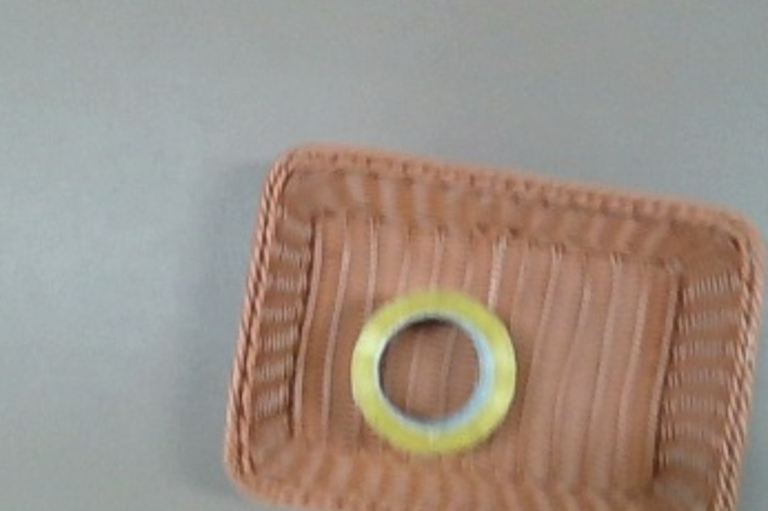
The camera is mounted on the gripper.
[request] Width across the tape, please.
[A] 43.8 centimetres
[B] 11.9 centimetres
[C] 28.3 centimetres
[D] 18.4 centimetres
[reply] B
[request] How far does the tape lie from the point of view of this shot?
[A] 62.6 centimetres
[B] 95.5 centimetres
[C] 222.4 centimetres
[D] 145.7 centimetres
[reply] A
